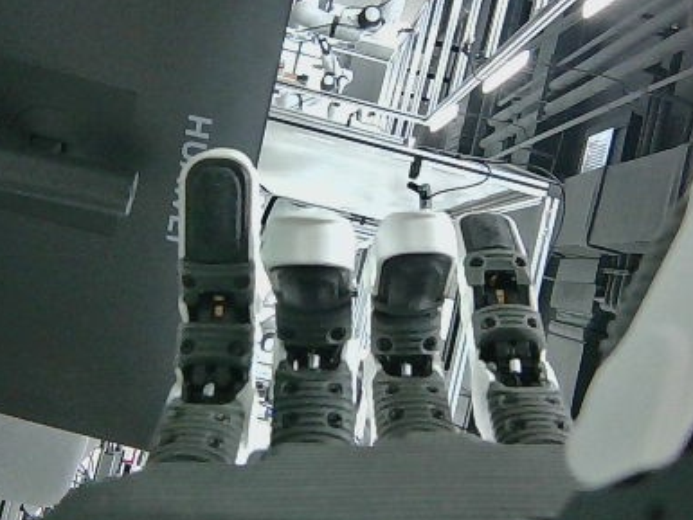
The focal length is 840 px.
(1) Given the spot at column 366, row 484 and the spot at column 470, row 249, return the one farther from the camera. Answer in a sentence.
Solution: Of the spot at column 366, row 484 and the spot at column 470, row 249, the more remote from the camera is the spot at column 470, row 249.
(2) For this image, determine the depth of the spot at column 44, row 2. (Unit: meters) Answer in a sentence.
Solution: The spot at column 44, row 2 appears at a camera distance of 0.620 meters.
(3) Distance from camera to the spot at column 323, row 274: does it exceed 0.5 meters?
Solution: no
